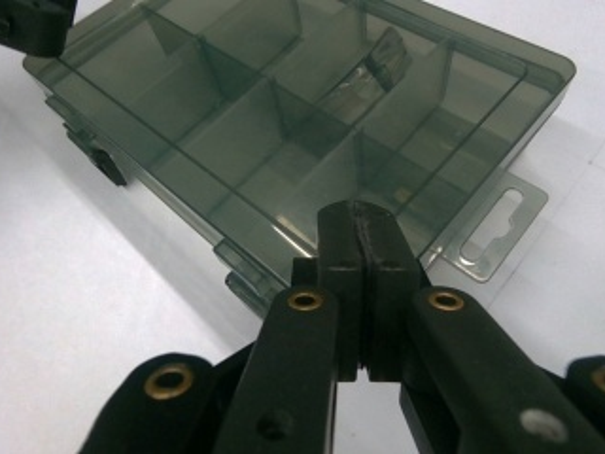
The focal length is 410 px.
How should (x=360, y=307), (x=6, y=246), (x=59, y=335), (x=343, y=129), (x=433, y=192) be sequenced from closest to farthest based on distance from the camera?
(x=360, y=307)
(x=433, y=192)
(x=343, y=129)
(x=59, y=335)
(x=6, y=246)

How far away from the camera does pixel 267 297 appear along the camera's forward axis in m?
0.132

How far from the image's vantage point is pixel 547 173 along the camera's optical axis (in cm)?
17.7

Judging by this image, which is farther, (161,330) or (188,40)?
(188,40)

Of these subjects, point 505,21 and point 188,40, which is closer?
point 188,40

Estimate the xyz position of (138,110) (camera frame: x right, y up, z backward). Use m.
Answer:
(-0.074, 0.053, -0.189)

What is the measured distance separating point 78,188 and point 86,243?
0.035 meters

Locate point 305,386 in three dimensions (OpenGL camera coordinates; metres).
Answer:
(0.000, -0.021, -0.054)

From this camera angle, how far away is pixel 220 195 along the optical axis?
141mm

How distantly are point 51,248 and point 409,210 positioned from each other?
0.562 feet

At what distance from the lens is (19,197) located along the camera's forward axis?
22.0cm

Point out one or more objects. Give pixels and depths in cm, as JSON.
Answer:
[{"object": "box", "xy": [248, 112], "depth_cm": 17.5}]

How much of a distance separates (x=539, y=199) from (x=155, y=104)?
0.549 feet

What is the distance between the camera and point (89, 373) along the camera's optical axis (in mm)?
170

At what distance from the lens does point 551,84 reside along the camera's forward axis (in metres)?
0.145

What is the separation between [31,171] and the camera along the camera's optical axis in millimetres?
228

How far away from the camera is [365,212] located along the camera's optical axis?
0.105m

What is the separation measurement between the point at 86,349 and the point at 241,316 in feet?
0.221
